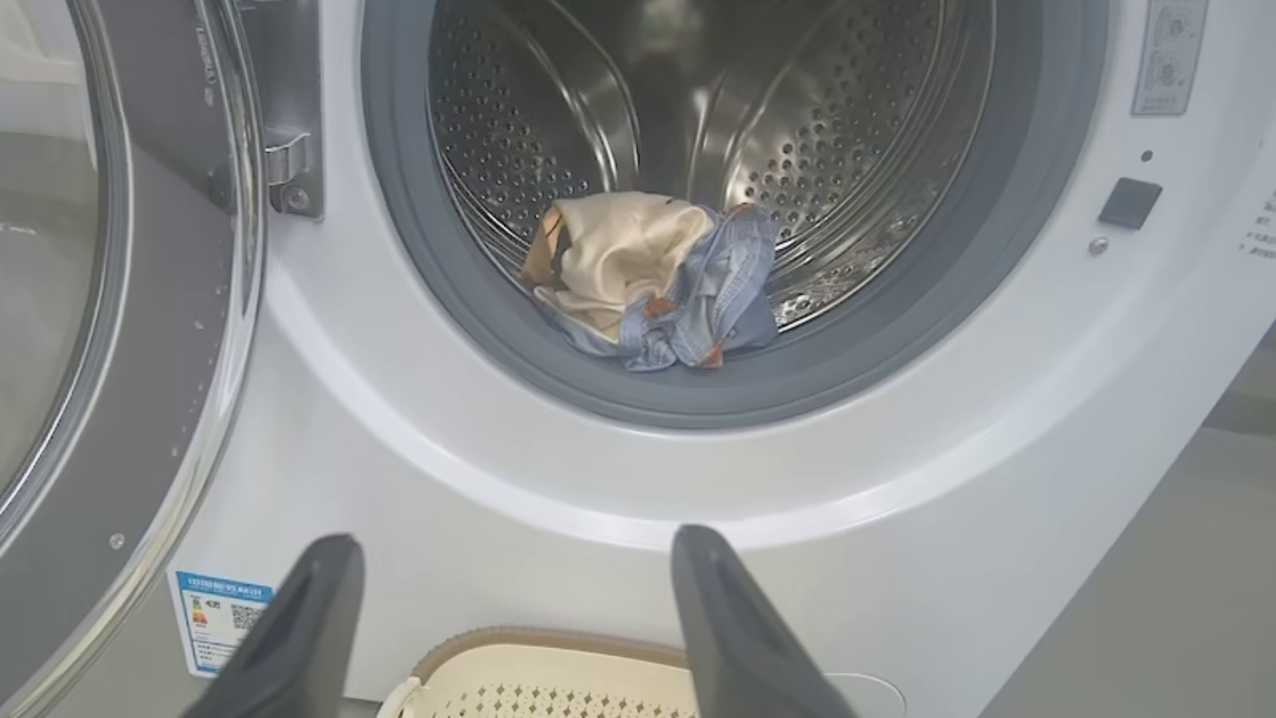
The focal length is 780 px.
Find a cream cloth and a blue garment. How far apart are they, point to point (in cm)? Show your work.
Cream cloth: pixel (627, 233), depth ≈ 42.2 cm
Blue garment: pixel (720, 321), depth ≈ 43.0 cm
Gap in the image plane ≈ 7.0 cm
Depth gap = 43.0 − 42.2 = 0.8 cm
Distance = √(gap in the image plane² + depth gap²) = √(7.0² + 0.8²) = 7.0 cm
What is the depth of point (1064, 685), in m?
0.68
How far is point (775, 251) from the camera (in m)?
0.45
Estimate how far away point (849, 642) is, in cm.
49.3
